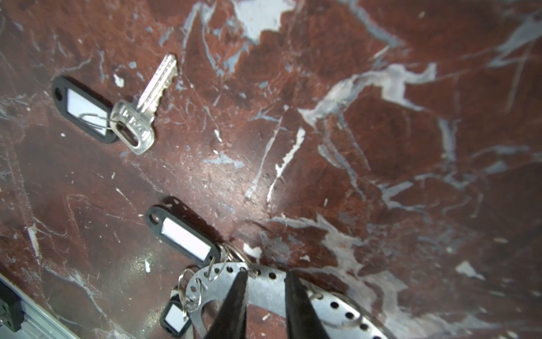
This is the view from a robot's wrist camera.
Prompt: If the outer key at (132, 119) were pushed directly toward the centre of the photo, which way would it move in the image, right or left?
Response: right

Prompt: If you read the photo like a line of English text, does the outer key at (132, 119) come after or before the middle?
Response: before

Prompt: Which half of the picture would contain the black tag at (76, 99), left or right, after a flip that keeps the left and right edges where they are?
Response: left

